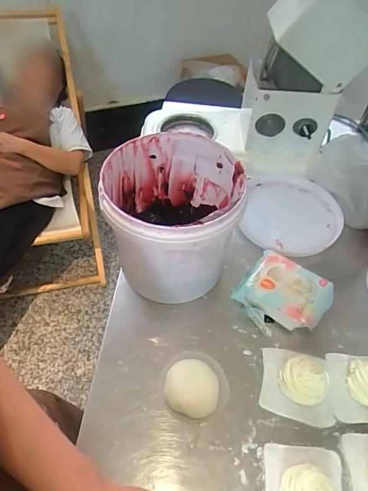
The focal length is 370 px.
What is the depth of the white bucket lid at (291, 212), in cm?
72.3
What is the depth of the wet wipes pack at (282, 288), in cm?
59.7
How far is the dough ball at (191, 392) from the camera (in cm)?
50.3
